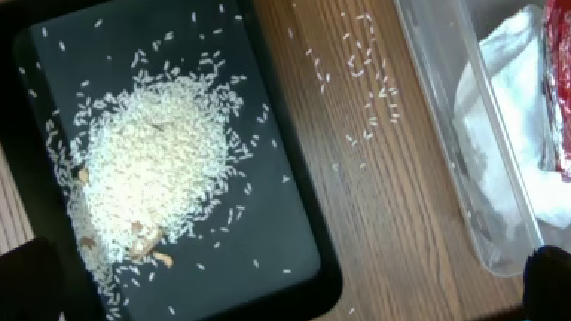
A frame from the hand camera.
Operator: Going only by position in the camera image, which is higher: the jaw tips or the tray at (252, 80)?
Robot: The tray at (252, 80).
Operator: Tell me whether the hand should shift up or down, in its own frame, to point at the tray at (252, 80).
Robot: Down.
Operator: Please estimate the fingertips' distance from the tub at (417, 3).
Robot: Approximately 312 millimeters.
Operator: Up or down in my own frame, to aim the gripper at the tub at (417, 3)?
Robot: Down.
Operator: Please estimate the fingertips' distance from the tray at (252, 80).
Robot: Approximately 276 millimeters.
